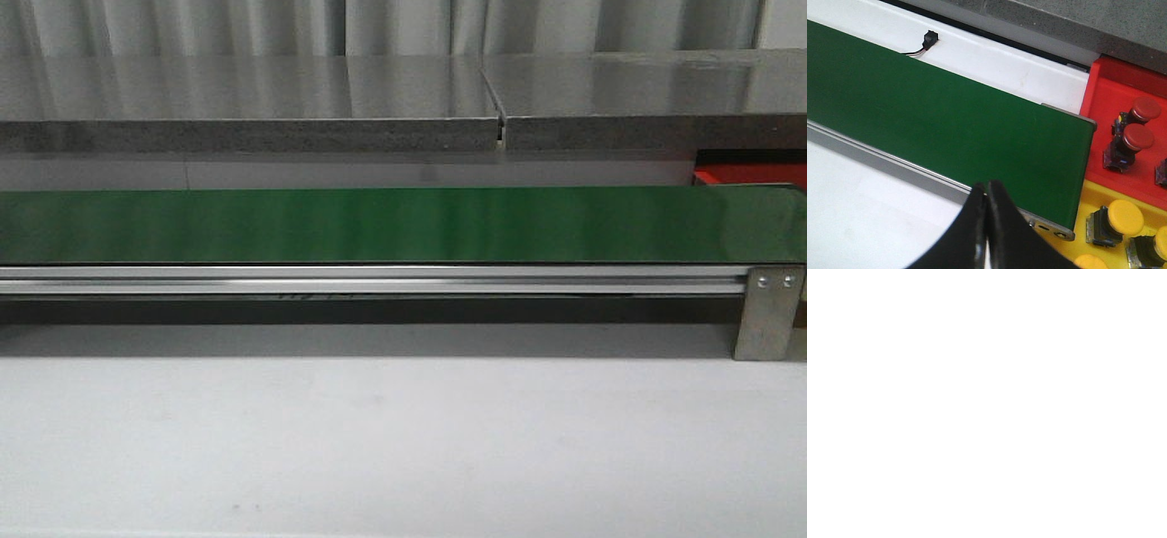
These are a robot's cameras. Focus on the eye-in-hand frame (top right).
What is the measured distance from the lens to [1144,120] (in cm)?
38.5

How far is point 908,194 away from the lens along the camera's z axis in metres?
0.368

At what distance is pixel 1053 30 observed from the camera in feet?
1.541

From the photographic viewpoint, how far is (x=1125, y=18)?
46.4 cm

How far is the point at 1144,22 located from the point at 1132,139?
23.3 centimetres

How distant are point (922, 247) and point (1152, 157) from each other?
0.360 m

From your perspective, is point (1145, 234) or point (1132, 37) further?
point (1132, 37)

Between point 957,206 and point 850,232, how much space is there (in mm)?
131

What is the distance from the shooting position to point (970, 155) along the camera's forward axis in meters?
0.331

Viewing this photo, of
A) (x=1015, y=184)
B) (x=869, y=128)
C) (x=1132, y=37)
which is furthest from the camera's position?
(x=1132, y=37)

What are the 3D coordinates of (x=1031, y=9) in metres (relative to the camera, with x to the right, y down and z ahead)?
(0.076, -0.195, 0.457)

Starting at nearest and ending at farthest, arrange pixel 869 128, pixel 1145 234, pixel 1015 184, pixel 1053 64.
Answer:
pixel 1015 184 < pixel 869 128 < pixel 1145 234 < pixel 1053 64

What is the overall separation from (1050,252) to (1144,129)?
0.354 meters

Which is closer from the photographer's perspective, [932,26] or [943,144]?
[943,144]

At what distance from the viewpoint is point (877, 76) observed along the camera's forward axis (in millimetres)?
382

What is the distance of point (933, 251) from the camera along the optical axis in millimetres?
68

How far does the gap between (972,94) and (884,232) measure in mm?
207

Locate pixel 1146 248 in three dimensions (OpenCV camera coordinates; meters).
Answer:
(0.183, 0.136, 0.315)

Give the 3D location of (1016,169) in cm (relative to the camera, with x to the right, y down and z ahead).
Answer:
(3.6, 4.9, 32.6)

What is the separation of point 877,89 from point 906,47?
0.558 feet

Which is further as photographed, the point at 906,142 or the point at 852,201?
the point at 852,201

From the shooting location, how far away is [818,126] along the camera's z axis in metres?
0.336

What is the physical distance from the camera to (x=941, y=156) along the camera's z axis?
1.072 feet
